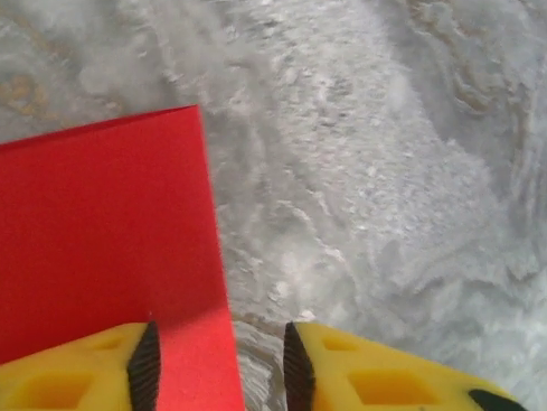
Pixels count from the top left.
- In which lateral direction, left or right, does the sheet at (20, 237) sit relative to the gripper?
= left
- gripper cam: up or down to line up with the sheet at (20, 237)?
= up
